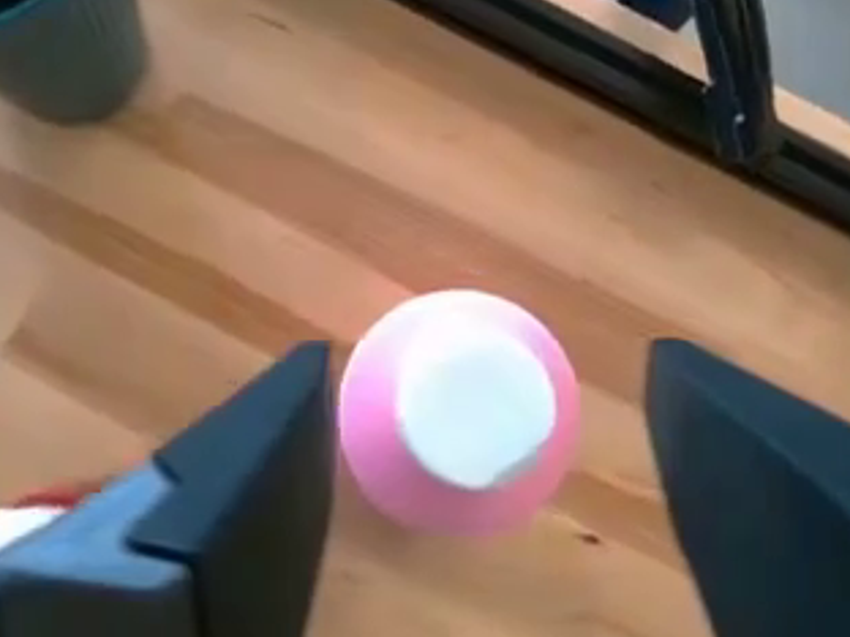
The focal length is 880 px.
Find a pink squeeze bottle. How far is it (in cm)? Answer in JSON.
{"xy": [456, 385], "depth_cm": 15.2}
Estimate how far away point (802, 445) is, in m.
0.075
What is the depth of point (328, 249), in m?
0.319
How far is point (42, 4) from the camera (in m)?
0.220
